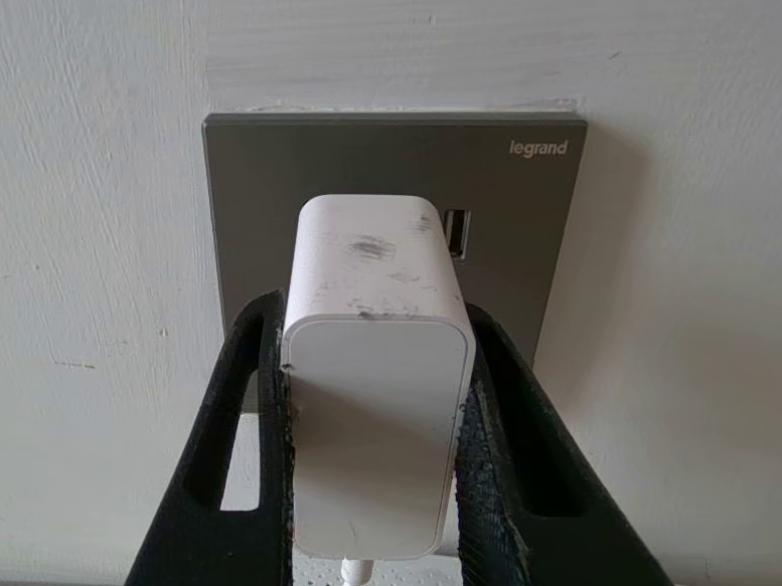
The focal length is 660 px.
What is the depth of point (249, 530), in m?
0.076
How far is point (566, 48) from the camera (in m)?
0.137
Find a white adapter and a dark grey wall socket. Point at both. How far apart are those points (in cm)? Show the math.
White adapter: at (378, 376), depth ≈ 10.3 cm
Dark grey wall socket: at (367, 156), depth ≈ 14.3 cm
Offset in the image plane ≈ 4.7 cm
Depth offset = 14.3 - 10.3 = 4.0 cm
Straight-line distance = √(offset in the image plane² + depth offset²) = √(4.7² + 4.0²) = 6.2 cm
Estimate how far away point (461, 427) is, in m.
0.109
